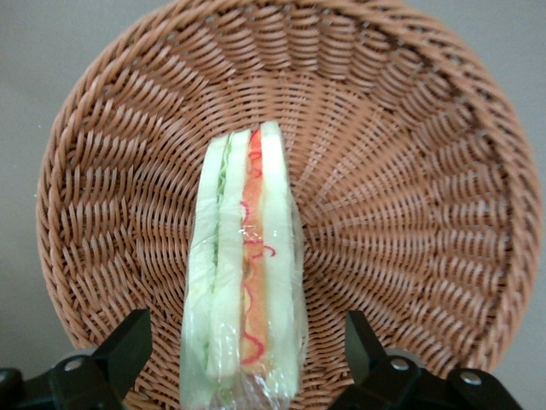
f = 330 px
Find the distance between the sandwich located at (243, 282) and the camera. (Unit: cm) Answer in a sentence.
Answer: That's 14.4 cm.
Find the distance between point (177, 323) and the camera. (Unit: cm) Answer in a sentence.
Answer: That's 25.1 cm.
Find the distance between point (101, 43) and the camera. (Unit: cm) Answer in a sentence.
Answer: That's 23.1 cm.
Find the distance between point (294, 60) and the camera. (Unit: cm) Answer in a sentence.
Answer: That's 20.7 cm.
Find the distance between point (357, 213) and the camera. (Unit: cm) Answer in a sentence.
Answer: That's 22.4 cm.
